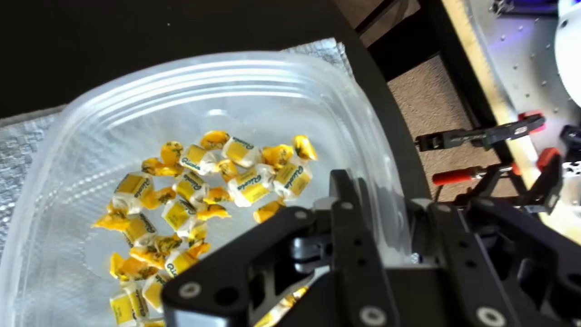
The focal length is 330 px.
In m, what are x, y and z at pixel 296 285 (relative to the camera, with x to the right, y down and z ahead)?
(0.002, 0.044, 0.122)

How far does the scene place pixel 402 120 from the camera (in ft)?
1.24

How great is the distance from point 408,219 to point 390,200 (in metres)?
0.01

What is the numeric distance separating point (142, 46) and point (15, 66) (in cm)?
9.3

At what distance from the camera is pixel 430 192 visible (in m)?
0.38

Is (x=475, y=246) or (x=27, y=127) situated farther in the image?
(x=27, y=127)

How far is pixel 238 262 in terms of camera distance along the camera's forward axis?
9.6 cm

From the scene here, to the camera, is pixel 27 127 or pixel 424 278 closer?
pixel 424 278

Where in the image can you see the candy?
[193, 185]

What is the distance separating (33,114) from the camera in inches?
10.04

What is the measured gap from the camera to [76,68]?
0.887ft

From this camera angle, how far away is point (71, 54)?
270 mm

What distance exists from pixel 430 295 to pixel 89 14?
1.064 feet

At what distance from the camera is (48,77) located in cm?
26.3

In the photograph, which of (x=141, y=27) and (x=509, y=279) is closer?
(x=509, y=279)

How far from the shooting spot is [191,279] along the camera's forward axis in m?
0.09

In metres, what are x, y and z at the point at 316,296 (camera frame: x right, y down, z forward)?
(0.006, 0.034, 0.086)

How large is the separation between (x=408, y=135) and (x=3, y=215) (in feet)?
1.22
